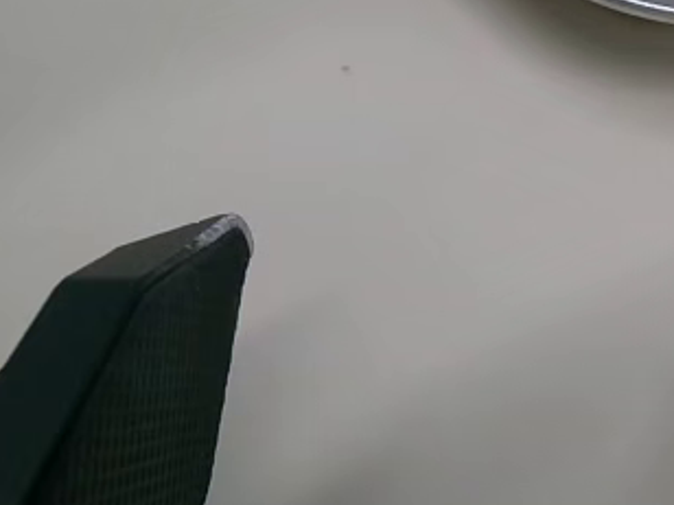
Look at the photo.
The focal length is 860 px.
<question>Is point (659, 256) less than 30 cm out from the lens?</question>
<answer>yes</answer>
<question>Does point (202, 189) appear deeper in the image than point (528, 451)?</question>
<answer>yes</answer>
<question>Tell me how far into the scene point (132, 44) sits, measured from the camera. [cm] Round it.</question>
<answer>approx. 19 cm</answer>
